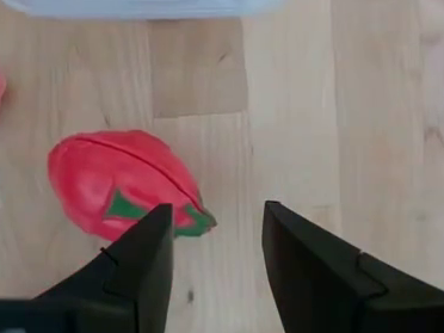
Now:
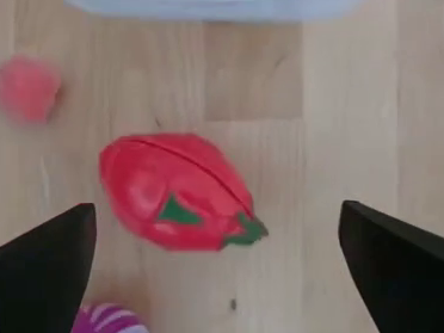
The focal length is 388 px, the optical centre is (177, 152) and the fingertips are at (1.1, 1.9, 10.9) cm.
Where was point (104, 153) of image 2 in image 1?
[52, 153]
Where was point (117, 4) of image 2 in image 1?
[57, 5]
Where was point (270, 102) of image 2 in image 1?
[216, 96]
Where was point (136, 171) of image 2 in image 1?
[84, 169]
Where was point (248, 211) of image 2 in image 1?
[196, 203]
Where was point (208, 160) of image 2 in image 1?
[154, 156]
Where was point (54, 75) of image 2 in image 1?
out of view
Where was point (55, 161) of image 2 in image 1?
[4, 165]
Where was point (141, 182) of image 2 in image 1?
[89, 179]
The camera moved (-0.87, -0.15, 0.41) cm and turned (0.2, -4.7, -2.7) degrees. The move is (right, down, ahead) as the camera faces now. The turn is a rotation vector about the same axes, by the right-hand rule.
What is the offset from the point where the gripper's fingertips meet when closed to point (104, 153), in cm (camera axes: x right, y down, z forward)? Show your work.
In image 1: (52, 153)
Lens distortion: small
Without the rotation = (52, 153) rotated by (-0.2, 4.7, 2.7) degrees = (86, 149)
Disparity in x = 86 − 104 = -18 px
Pixels from centre = 86 − 177 = -91 px
Depth = (focal length × move right − pixels from centre × move ahead) ÷ disparity = (388 × (-0.87) − (-91) × 0.41) ÷ (-18) = (-337.56 − (-37.31)) ÷ (-18) = -300.25 ÷ (-18) = 16.7 cm
Right of the camera = (x − centre x) × depth ÷ focal length = (104 − 177) × 16.7 ÷ 388 = -3.1 cm
Down from the camera = (y − centre y) × depth ÷ focal length = (153 − 152) × 16.7 ÷ 388 = 0.0 cm
From the fingertips = (right, down, depth) − fingertips = (-3.1, 0.0, 16.7) − (1.1, 1.9, 10.9) = (-4.2, -1.9, 5.8) cm
Between the fingers? no
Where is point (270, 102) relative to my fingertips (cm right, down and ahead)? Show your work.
In image 1: (216, 96)
Lens distortion: small
Without the rotation = (216, 96) rotated by (-0.2, 4.7, 2.7) degrees = (251, 99)
Disparity in x = 251 − 270 = -19 px
Pixels from centre = 251 − 177 = 74 px
Depth = (focal length × move right − pixels from centre × move ahead) ÷ disparity = (388 × (-0.87) − 74 × 0.41) ÷ (-19) = (-337.56 − 30.34) ÷ (-19) = -367.9 ÷ (-19) = 19.4 cm
Right of the camera = (x − centre x) × depth ÷ focal length = (270 − 177) × 19.4 ÷ 388 = 4.6 cm
Down from the camera = (y − centre y) × depth ÷ focal length = (102 − 152) × 19.4 ÷ 388 = -2.5 cm
From the fingertips = (right, down, depth) − fingertips = (4.6, -2.5, 19.4) − (1.1, 1.9, 10.9) = (3.5, -4.4, 8.5) cm
Between the fingers? no
